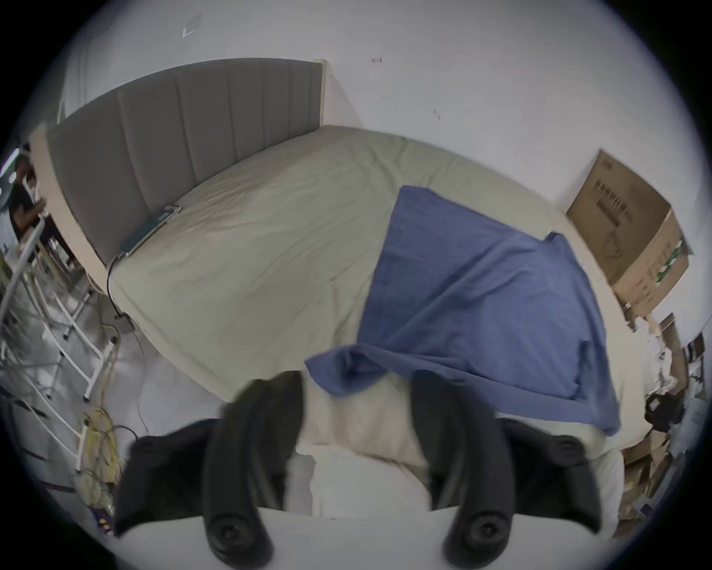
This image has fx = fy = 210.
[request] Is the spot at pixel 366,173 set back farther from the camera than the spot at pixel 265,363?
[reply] Yes
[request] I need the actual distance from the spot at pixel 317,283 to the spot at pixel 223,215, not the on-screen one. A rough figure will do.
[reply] 10 inches
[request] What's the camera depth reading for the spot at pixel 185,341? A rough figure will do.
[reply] 7 inches
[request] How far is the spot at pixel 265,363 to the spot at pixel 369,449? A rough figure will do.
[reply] 5 inches
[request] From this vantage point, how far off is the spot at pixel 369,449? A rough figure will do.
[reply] 6 inches
